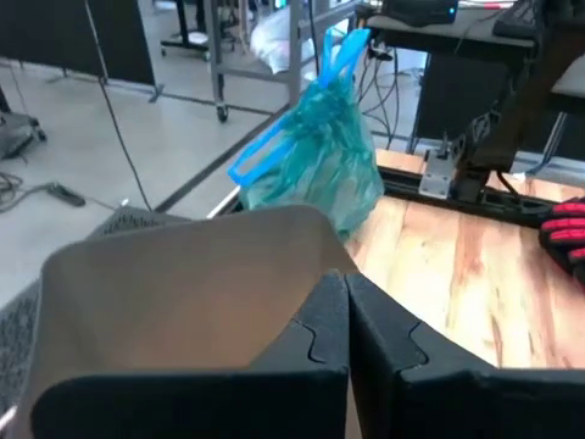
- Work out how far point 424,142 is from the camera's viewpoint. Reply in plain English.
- Point 424,142 has a depth from the camera of 239.4 cm.
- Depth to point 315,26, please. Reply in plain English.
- In this image, the depth of point 315,26 is roughly 244.2 cm.
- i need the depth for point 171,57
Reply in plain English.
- The range from the camera to point 171,57 is 430.5 cm.
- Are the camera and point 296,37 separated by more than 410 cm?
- No.
